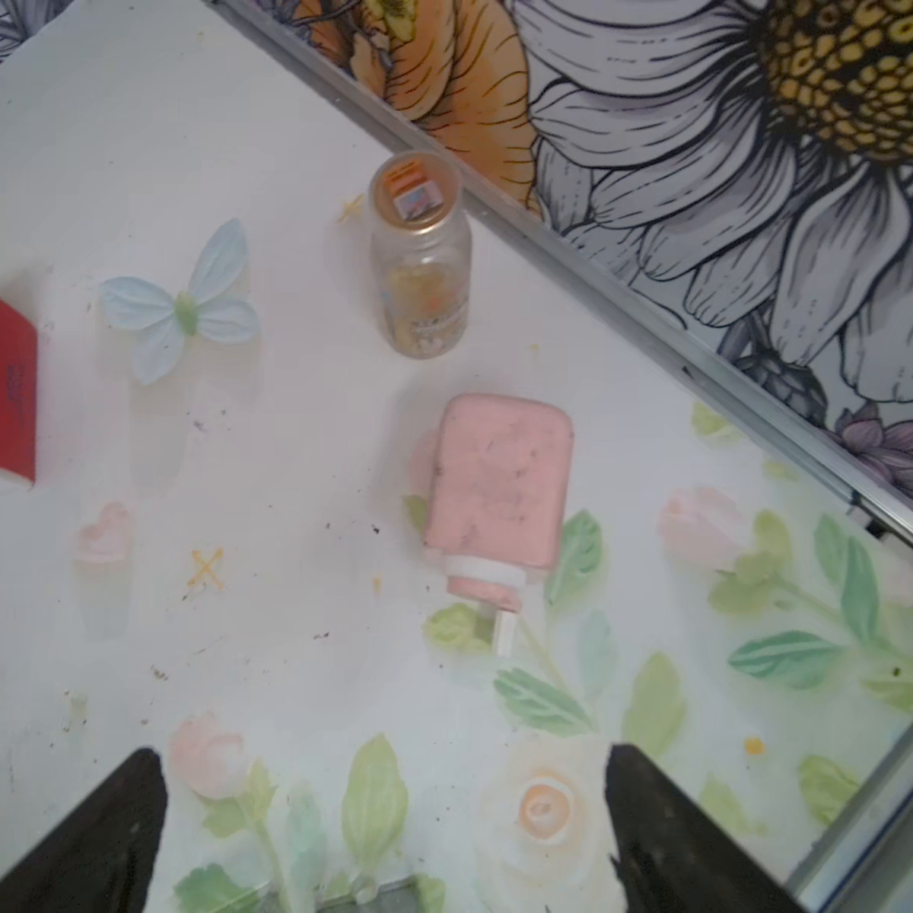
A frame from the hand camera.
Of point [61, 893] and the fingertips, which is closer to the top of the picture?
The fingertips.

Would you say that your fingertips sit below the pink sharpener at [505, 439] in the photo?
Yes.

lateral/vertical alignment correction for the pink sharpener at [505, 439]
0.047 m to the right and 0.010 m up.

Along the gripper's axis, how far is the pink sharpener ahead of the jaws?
0.125 m.

